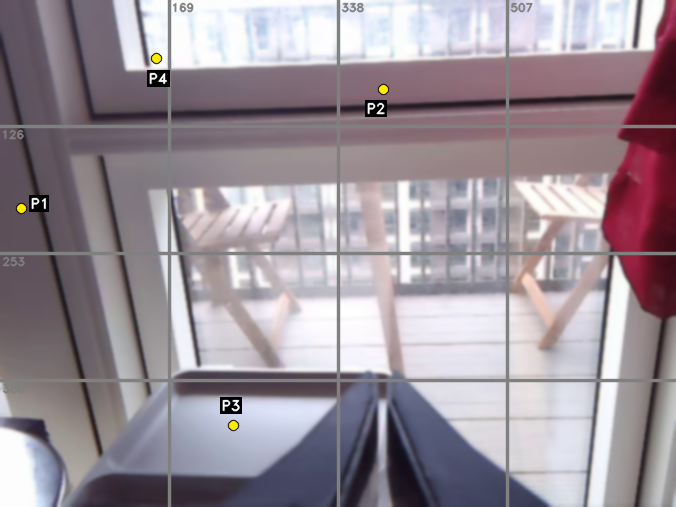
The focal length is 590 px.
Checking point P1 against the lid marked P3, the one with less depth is the lid marked P3.
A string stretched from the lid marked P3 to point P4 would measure 418 millimeters.
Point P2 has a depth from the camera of 656 millimeters.
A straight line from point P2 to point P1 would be 431 millimeters long.
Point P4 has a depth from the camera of 693 millimeters.
